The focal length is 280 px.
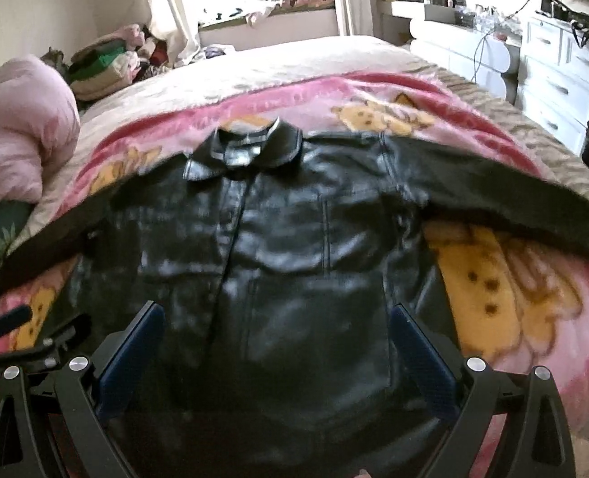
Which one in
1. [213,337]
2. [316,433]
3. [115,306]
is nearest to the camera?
[316,433]

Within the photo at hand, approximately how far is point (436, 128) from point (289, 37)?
255.3 cm

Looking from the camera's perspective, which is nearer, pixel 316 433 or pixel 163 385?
pixel 316 433

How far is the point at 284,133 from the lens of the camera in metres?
0.429

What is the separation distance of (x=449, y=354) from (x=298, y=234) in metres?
0.243

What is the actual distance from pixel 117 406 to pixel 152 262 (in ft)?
0.895

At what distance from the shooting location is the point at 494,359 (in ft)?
0.553

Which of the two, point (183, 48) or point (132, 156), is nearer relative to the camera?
point (132, 156)

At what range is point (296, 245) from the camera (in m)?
0.299

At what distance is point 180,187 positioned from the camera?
0.410m

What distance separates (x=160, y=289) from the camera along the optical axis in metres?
0.276

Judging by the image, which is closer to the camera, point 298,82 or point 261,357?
point 261,357

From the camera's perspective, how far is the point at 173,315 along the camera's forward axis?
0.249 m

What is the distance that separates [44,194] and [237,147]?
0.701m

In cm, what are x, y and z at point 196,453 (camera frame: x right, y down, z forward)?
(-7.0, 16.3, 15.2)

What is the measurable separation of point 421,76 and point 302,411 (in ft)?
2.665

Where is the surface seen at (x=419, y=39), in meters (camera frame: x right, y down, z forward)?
(1.019, -1.541, 1.590)

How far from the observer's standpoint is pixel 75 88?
1.339m

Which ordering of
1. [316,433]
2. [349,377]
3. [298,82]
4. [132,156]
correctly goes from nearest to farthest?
[316,433] < [349,377] < [132,156] < [298,82]

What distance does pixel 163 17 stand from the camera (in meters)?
1.692

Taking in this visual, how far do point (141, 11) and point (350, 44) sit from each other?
6.861 ft

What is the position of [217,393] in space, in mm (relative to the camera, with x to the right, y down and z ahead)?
(-59, 124, 189)

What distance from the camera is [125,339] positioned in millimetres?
79
